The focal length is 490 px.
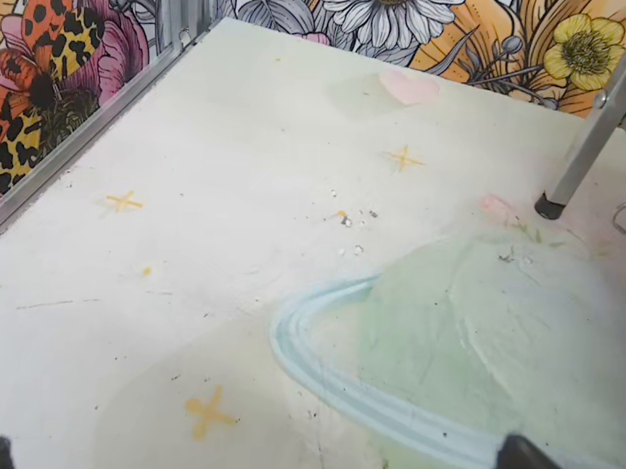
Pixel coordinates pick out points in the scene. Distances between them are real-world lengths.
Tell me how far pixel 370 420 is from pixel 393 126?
0.22 m

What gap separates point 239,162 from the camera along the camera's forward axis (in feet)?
1.09

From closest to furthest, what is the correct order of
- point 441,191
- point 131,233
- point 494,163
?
point 131,233
point 441,191
point 494,163

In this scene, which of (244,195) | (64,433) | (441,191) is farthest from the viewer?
(441,191)

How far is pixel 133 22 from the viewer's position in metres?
0.42

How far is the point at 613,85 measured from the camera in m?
0.28

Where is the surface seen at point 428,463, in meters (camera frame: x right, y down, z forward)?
(0.048, 0.092, 0.228)

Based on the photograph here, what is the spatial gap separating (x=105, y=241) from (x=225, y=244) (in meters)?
0.07

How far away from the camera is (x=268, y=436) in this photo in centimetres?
22.3

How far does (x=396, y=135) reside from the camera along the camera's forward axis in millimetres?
377

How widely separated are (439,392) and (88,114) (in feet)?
1.12

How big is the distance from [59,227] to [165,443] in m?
0.14

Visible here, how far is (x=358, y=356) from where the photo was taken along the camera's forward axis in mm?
255

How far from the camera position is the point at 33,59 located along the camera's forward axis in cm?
31.9

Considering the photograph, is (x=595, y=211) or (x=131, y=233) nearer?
(x=131, y=233)

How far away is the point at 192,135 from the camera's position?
342 millimetres

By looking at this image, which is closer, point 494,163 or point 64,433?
point 64,433

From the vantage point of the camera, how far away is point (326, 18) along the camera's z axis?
46.4cm

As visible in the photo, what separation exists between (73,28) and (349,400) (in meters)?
0.32

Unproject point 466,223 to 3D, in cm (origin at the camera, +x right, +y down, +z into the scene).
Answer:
(9.6, -0.8, 32.8)

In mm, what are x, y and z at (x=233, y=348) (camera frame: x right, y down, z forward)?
(-41, 52, 245)

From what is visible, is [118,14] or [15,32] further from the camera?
[118,14]

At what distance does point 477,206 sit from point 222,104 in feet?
0.65
